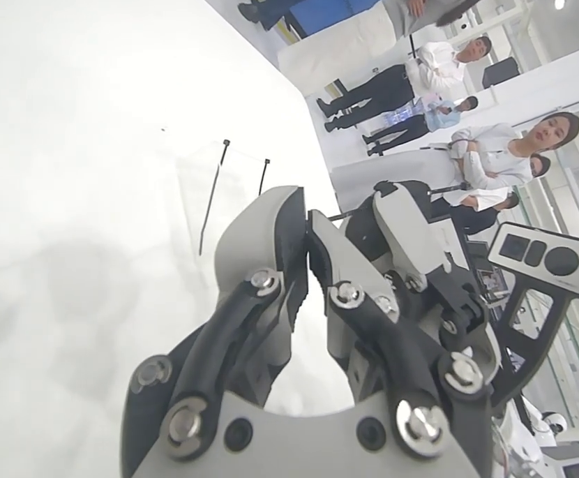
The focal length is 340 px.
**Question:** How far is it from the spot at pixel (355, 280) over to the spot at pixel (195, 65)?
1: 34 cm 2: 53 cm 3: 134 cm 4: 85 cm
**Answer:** 1

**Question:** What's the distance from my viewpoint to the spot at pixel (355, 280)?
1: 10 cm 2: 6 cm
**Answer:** 1

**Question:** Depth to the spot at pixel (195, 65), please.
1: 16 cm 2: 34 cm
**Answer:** 2

